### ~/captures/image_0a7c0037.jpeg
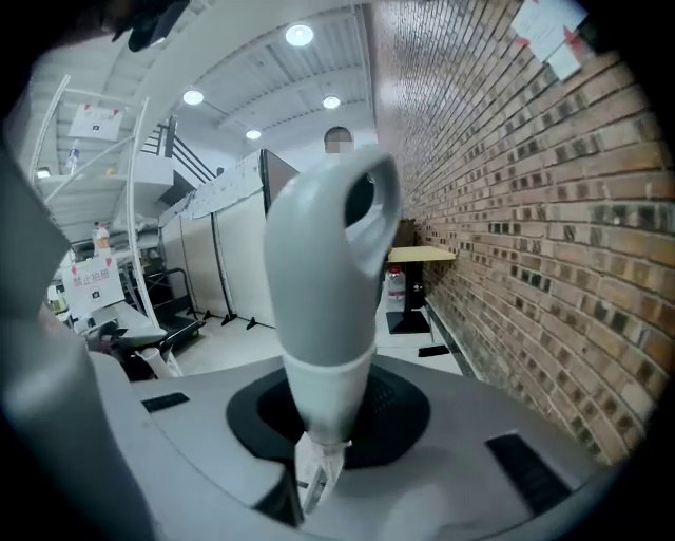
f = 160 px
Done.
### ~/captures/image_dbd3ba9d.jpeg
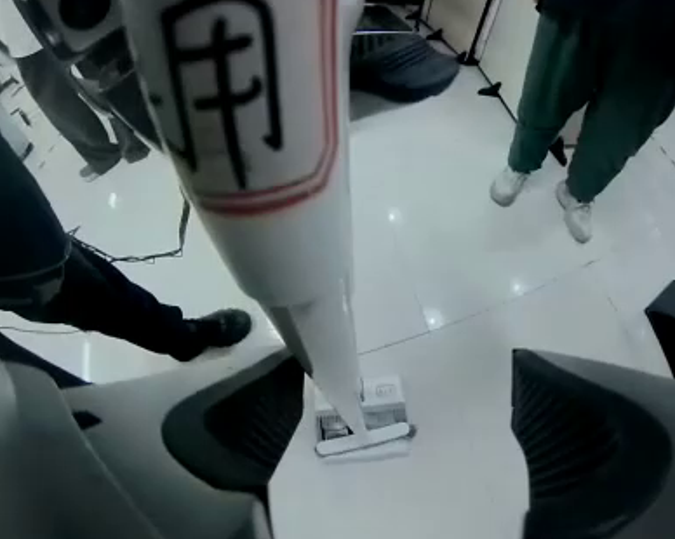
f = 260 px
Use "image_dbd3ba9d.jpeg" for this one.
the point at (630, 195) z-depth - 0.85m.
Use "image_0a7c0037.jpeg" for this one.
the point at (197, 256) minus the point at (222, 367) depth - 0.74m.
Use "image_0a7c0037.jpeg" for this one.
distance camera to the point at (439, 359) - 0.92m.
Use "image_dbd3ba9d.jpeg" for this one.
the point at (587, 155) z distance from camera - 0.57m.
